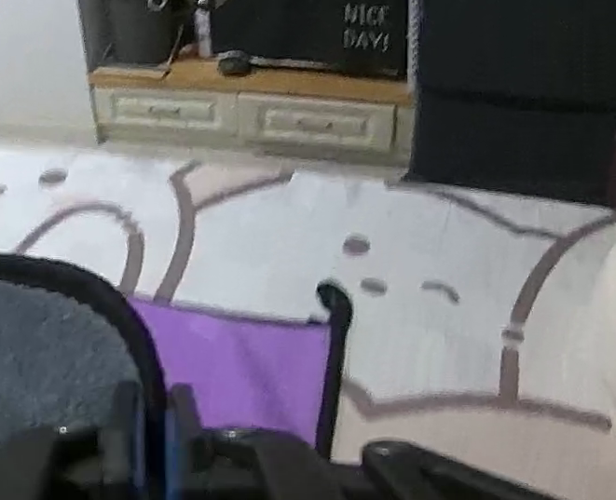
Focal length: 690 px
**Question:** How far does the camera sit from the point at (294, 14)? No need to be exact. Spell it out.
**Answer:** eighty-one inches

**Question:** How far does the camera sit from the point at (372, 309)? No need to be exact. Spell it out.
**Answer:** seventeen inches

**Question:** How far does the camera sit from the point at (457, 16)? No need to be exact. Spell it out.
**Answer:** forty-one inches

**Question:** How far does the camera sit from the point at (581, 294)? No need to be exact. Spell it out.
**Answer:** eighteen inches

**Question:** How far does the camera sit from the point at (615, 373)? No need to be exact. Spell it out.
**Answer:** fourteen inches

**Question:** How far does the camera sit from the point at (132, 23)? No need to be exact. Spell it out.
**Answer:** eighty-four inches

